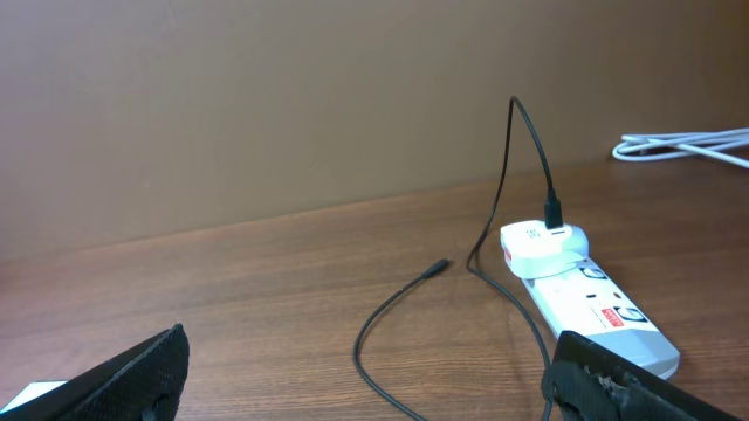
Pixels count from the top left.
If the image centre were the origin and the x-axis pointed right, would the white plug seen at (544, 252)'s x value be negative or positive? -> Positive.
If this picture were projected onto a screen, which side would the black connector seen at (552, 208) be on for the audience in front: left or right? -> Right.
